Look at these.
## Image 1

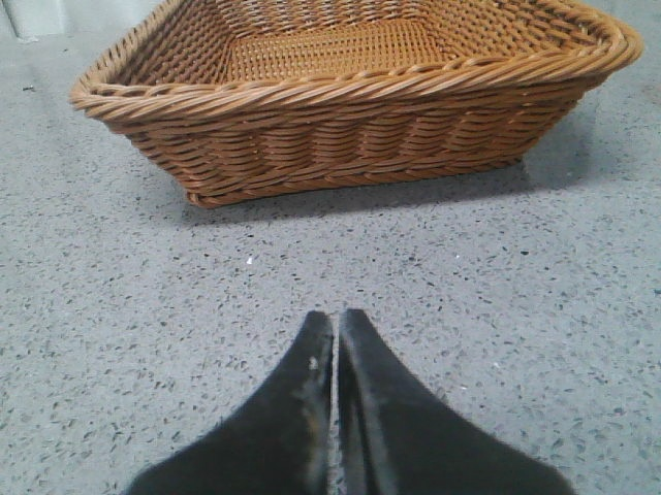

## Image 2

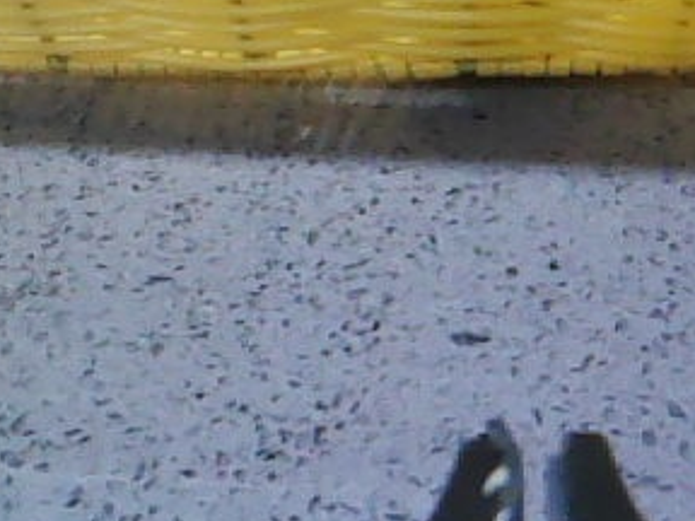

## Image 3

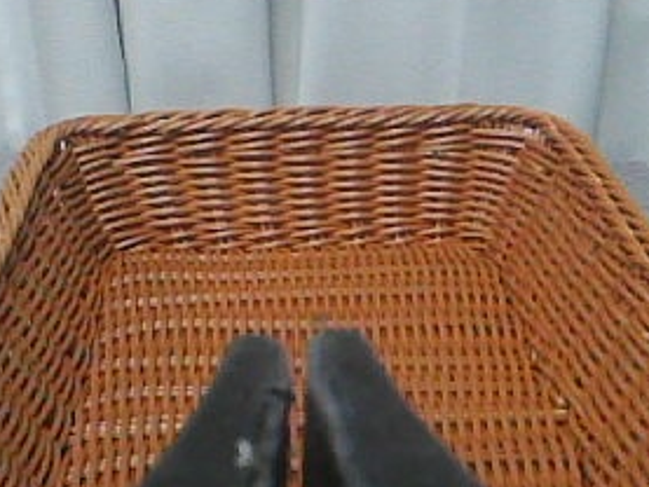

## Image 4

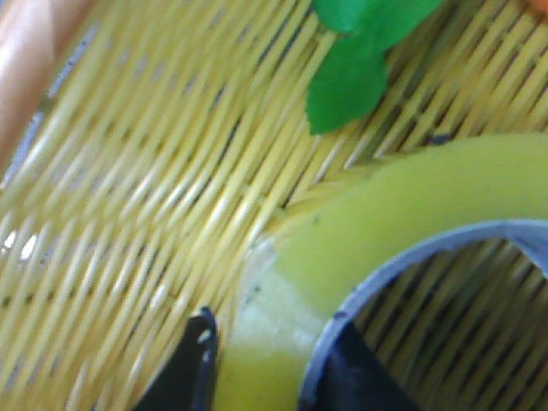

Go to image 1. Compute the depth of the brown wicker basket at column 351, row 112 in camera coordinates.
207 mm
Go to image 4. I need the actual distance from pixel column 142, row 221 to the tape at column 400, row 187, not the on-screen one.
66 mm
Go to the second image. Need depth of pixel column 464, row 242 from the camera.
211 mm
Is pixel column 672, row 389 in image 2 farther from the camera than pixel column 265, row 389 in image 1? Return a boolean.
true
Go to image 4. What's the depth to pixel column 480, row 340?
159 mm
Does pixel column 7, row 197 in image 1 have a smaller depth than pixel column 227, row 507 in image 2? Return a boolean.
false
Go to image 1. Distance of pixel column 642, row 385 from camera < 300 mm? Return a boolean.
true
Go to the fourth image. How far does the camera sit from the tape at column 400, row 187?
85 mm
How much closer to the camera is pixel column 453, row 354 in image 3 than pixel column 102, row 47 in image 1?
97 mm
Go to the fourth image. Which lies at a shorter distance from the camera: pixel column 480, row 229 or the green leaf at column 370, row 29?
pixel column 480, row 229
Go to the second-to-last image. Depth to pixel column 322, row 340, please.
110 mm
